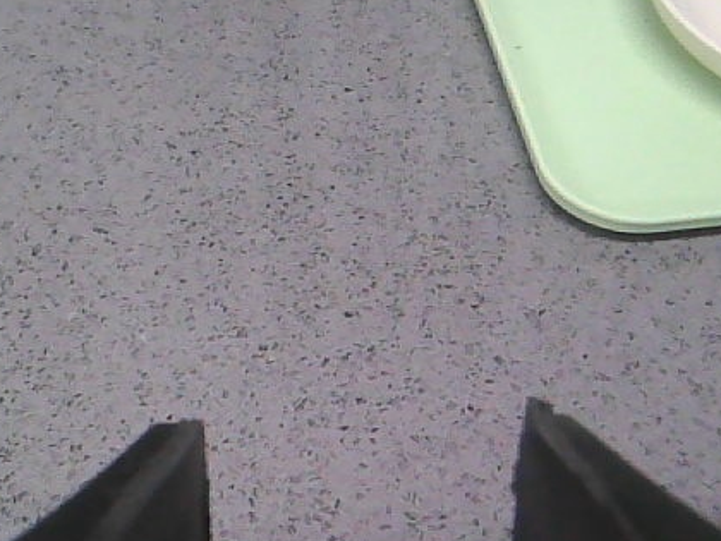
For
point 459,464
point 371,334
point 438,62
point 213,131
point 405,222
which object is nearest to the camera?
point 459,464

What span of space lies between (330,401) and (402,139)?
12.5cm

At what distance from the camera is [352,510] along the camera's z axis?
0.248 meters

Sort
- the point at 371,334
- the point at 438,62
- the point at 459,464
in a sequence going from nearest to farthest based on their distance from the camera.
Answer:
the point at 459,464 < the point at 371,334 < the point at 438,62

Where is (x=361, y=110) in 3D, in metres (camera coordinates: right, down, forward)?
(0.000, -0.068, 0.357)

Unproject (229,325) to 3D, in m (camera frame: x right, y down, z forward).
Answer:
(-0.045, 0.019, 0.288)

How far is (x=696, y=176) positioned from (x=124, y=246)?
22.2cm

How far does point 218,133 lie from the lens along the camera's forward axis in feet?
1.141

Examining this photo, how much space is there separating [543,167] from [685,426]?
0.108 meters

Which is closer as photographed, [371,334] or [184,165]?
[371,334]

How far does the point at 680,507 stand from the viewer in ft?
0.293

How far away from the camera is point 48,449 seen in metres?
0.260

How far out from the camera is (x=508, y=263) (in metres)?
0.307

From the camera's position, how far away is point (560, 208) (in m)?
0.324

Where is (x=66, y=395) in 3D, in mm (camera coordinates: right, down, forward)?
(-94, 40, 271)

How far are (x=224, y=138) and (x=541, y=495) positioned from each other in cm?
26.5

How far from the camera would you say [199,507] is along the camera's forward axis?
0.113 metres

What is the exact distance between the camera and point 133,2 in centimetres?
40.3

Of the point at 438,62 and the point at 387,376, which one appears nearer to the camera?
the point at 387,376

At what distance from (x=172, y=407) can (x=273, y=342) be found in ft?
0.129

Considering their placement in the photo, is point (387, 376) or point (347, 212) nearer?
point (387, 376)

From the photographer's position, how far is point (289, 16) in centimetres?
39.8

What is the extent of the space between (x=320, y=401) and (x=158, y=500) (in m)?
0.176
